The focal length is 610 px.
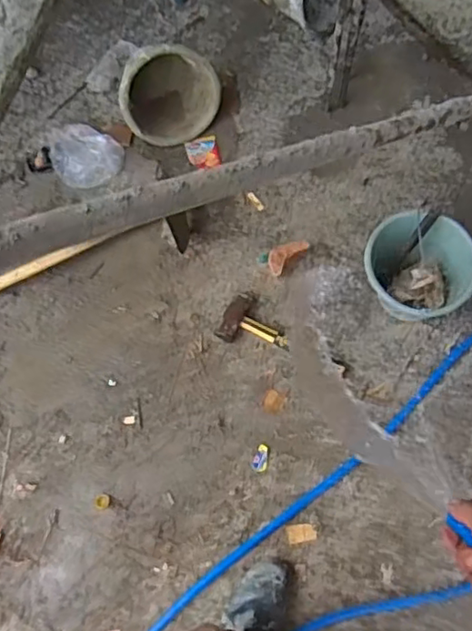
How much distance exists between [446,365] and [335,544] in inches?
18.38

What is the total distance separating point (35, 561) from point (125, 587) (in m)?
0.209

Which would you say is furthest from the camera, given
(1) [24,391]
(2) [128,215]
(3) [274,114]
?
(3) [274,114]

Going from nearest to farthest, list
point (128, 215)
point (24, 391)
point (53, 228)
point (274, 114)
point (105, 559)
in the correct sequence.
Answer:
point (53, 228)
point (128, 215)
point (105, 559)
point (24, 391)
point (274, 114)

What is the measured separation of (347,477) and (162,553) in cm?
42.5

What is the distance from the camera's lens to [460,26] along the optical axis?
167.1 centimetres

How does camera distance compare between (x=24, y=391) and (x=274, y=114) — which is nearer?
(x=24, y=391)

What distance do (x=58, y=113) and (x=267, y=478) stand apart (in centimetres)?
118.7

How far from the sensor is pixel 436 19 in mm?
1716

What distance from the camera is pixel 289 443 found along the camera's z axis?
135.3cm

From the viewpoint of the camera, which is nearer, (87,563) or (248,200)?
(87,563)

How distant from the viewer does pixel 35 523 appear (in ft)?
4.455

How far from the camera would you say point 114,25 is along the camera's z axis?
6.210ft

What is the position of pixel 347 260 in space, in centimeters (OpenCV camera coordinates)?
(27.5, -13.3, 147.8)

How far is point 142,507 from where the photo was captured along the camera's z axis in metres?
1.337

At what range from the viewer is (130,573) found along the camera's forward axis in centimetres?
129.1

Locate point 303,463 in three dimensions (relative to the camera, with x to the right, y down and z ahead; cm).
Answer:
(15.0, 32.7, 133.9)

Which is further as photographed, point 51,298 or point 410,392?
point 51,298

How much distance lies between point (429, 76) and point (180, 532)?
136.1 centimetres

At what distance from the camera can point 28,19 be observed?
7.55 inches

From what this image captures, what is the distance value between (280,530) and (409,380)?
0.435 metres

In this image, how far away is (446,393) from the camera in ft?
4.422

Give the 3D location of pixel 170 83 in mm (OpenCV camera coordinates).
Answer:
(-179, -642, 1705)
